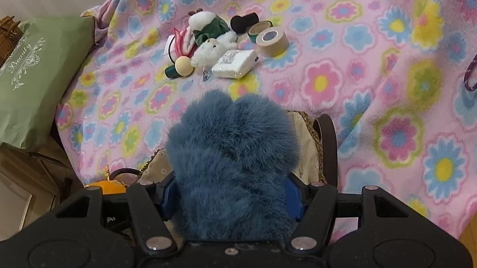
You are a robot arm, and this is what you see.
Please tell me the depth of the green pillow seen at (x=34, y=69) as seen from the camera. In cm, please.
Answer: 49.3
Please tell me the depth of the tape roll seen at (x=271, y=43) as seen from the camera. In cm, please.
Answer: 36.4
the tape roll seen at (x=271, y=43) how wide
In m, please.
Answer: 0.046
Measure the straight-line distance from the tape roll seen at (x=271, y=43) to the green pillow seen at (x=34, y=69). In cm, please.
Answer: 60.0
